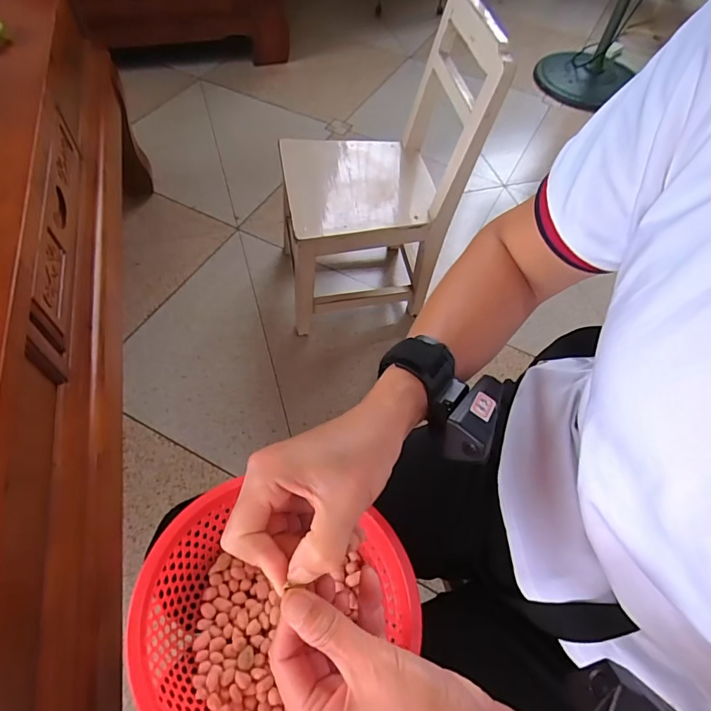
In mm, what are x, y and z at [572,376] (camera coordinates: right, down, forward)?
(195, 19, 417)

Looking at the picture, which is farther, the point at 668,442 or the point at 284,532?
the point at 284,532

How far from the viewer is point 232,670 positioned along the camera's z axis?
30.2cm

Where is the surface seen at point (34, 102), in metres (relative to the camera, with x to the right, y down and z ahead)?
(-0.366, -0.288, 0.525)

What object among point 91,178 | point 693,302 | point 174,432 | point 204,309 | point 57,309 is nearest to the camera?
point 693,302

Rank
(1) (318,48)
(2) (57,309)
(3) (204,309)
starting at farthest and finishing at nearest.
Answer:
(1) (318,48) → (3) (204,309) → (2) (57,309)

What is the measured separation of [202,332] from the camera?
41.51 inches

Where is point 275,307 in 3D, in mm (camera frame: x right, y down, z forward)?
(-193, -113, 1092)

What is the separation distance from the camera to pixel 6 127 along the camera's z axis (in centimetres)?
51.5

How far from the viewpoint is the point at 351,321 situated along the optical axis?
108.8 cm

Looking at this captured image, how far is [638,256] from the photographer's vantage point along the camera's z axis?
0.824 ft

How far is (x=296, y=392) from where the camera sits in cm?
96.8

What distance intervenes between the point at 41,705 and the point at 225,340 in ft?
2.43

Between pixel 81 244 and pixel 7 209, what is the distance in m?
0.21

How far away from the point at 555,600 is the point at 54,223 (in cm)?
68.9

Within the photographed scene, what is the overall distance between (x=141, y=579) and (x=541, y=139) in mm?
1910

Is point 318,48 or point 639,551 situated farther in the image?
point 318,48

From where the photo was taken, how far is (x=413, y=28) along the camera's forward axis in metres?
2.15

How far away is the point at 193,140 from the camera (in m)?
1.46

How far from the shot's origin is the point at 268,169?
57.75 inches

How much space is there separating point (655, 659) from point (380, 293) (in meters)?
0.83

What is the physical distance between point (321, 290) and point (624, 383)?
1.00 m

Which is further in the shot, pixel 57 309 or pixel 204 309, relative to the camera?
pixel 204 309
